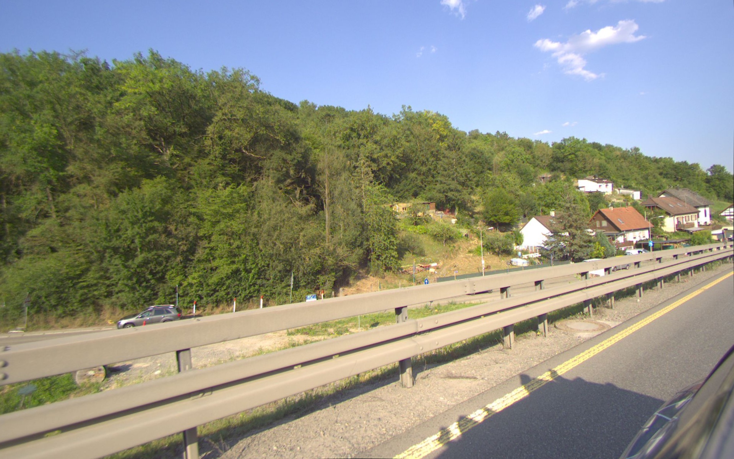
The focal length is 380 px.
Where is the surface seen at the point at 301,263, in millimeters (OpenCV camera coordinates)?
(-6404, 3899, 39883)

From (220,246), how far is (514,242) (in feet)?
183

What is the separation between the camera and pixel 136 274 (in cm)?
3396

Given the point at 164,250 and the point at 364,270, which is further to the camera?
the point at 364,270

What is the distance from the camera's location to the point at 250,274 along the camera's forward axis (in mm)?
36920

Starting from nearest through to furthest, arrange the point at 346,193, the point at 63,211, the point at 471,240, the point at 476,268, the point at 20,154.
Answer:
the point at 20,154
the point at 63,211
the point at 346,193
the point at 476,268
the point at 471,240

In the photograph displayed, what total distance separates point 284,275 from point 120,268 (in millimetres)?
14313

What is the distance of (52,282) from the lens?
31195mm

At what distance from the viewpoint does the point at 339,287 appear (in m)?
44.3

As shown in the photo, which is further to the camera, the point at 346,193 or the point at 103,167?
the point at 346,193

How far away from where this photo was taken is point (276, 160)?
48.5 meters

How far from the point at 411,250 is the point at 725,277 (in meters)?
47.9

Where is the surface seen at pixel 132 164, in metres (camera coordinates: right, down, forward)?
(-24.42, -6.23, 40.36)

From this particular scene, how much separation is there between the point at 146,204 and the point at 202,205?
442cm

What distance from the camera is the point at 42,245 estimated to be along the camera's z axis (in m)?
37.3

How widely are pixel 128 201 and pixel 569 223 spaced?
189ft

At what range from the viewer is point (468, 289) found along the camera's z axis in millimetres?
43329

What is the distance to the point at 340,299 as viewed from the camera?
136 feet

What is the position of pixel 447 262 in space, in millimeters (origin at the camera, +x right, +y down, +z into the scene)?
(13525, 5668, 60107)

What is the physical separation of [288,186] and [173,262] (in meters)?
19.2

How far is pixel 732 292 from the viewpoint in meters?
8.58

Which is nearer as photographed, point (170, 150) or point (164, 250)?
point (164, 250)

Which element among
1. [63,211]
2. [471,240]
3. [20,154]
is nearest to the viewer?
[20,154]
